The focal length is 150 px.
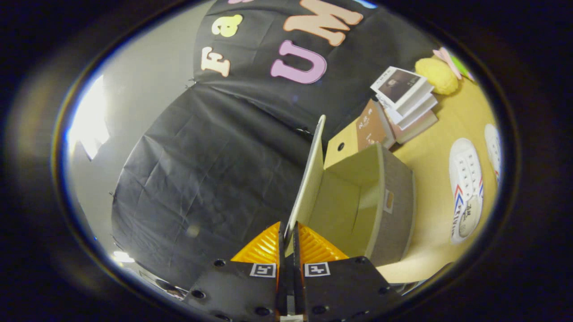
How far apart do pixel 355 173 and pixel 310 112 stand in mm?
705

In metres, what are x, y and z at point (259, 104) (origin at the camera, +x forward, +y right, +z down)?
(0.955, -0.217, -0.516)

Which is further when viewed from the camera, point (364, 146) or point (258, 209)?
point (258, 209)

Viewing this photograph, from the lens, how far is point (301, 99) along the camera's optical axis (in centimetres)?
86.0

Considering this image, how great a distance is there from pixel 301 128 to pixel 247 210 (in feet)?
2.472

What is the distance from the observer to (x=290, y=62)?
634 millimetres

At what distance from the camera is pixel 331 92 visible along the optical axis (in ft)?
2.468

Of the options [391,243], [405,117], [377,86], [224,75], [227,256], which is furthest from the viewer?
[224,75]

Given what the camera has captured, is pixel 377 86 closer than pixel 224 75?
Yes

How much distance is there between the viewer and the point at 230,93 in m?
0.929

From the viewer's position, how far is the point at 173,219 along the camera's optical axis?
2.010 feet

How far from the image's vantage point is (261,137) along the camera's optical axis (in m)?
0.957

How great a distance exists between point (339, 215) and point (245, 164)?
655 millimetres

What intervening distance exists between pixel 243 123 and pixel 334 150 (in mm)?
637

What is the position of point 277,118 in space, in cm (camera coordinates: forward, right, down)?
(101.4, -9.3, -40.2)

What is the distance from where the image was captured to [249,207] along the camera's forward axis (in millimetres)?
782

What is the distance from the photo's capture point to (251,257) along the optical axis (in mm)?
73

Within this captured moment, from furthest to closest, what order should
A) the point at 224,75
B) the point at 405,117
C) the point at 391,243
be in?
the point at 224,75, the point at 405,117, the point at 391,243

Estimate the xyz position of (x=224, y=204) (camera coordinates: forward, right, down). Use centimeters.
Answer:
(74.6, -37.2, 24.2)

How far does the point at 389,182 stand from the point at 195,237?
37.16 inches

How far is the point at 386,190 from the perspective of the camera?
203 millimetres

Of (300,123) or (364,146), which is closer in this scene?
(364,146)

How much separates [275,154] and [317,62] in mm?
699
